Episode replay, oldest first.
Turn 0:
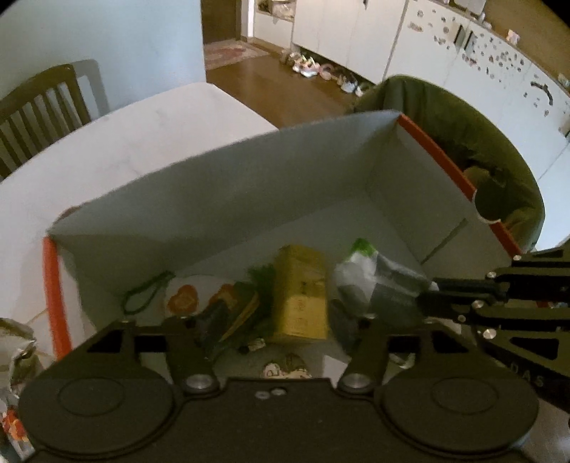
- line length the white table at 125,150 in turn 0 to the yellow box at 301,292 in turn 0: 28.8 centimeters
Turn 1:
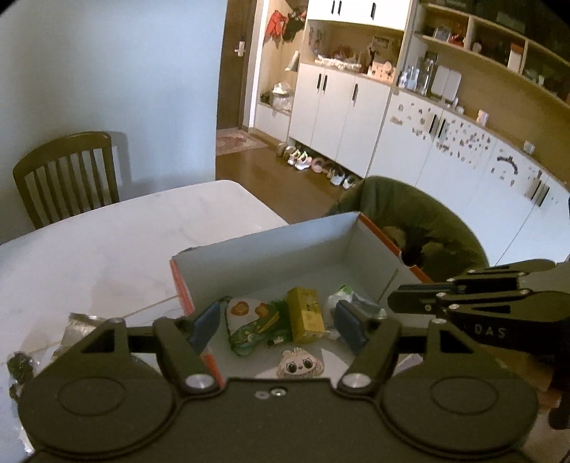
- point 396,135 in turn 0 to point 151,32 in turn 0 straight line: 104.9 centimeters
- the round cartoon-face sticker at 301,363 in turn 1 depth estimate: 27.5 centimeters
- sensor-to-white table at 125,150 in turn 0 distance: 28.9 centimeters
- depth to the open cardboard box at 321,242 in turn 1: 38.8 centimeters
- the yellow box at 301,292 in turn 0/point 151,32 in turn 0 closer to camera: the yellow box at 301,292 in turn 0
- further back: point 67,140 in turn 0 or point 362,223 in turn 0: point 67,140 in turn 0
